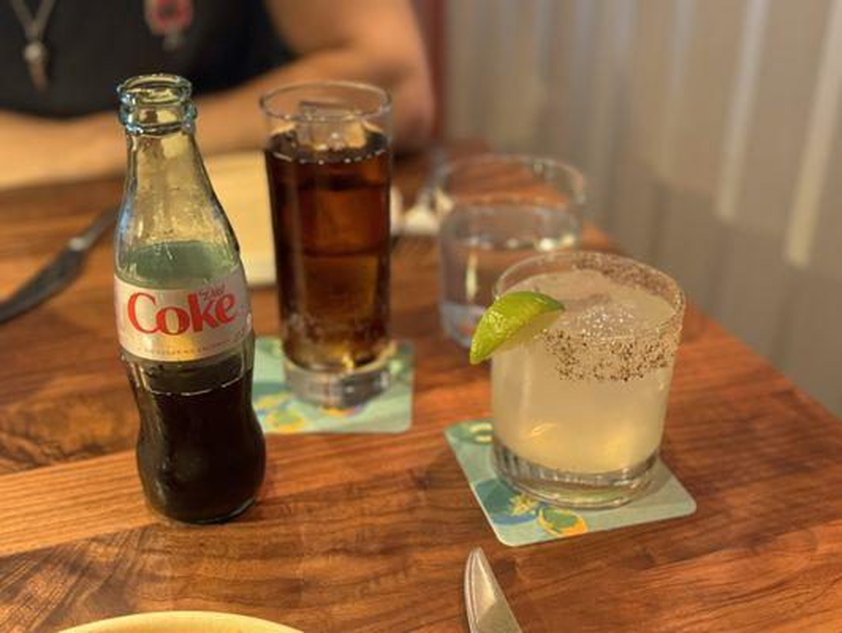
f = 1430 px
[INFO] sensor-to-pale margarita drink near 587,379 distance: 60.9 cm
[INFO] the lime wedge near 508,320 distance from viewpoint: 59.8 cm
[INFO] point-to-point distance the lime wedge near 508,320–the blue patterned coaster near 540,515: 9.3 cm
